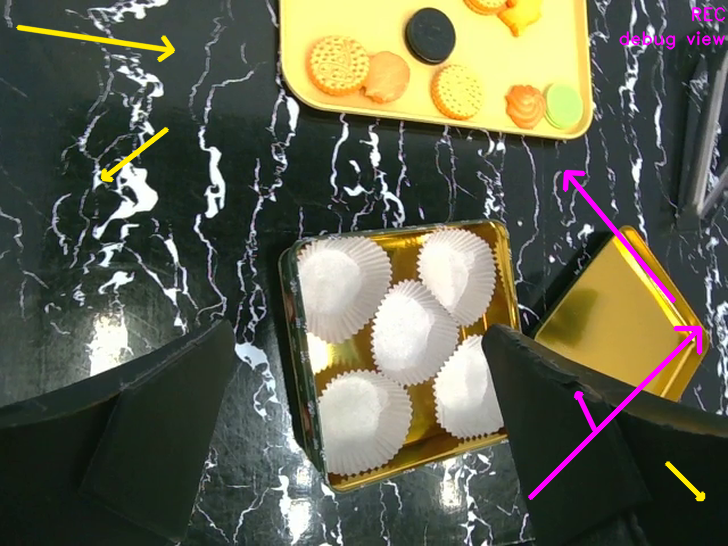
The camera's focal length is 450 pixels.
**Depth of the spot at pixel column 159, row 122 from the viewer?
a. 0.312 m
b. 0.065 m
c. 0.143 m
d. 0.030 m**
a.

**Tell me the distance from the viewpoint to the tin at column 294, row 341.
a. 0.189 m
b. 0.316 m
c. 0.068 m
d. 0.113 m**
b.

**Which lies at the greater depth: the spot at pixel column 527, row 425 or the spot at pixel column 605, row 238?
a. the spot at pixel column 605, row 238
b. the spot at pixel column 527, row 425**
a.

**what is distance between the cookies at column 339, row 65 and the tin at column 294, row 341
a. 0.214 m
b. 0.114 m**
a.

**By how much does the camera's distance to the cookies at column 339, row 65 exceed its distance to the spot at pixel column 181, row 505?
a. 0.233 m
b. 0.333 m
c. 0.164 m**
a.

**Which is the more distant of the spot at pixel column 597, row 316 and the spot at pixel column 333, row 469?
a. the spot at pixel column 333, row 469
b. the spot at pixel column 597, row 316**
b.

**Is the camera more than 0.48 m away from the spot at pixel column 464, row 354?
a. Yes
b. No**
b.

